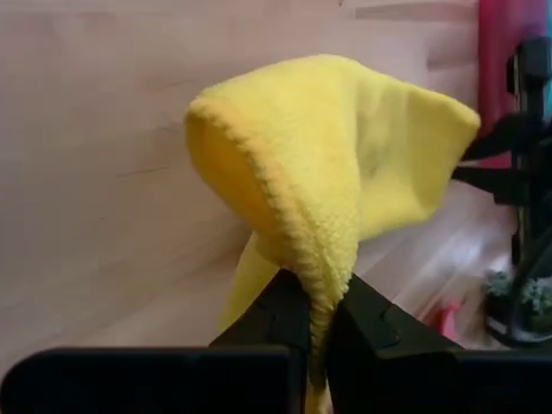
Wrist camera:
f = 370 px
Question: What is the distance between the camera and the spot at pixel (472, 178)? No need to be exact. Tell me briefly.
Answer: The range from the camera to the spot at pixel (472, 178) is 13 inches.

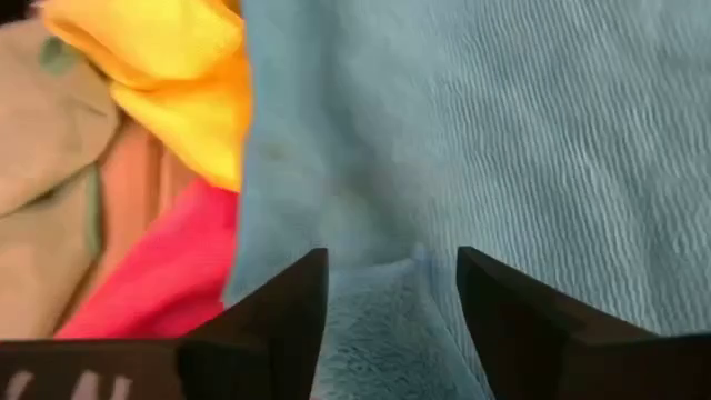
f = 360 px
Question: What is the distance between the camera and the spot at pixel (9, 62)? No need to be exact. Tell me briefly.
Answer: The range from the camera to the spot at pixel (9, 62) is 11 inches.

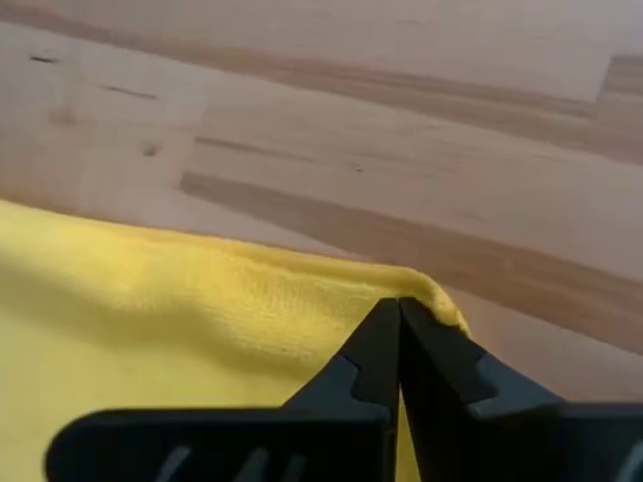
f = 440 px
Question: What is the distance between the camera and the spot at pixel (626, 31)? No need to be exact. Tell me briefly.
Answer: The range from the camera to the spot at pixel (626, 31) is 4 inches.

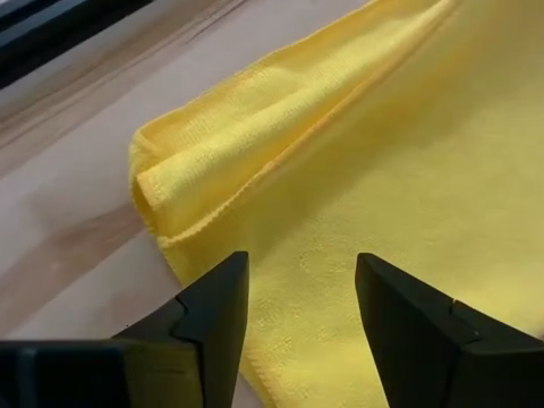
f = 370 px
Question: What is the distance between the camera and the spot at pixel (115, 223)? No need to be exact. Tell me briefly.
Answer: The range from the camera to the spot at pixel (115, 223) is 6 inches.

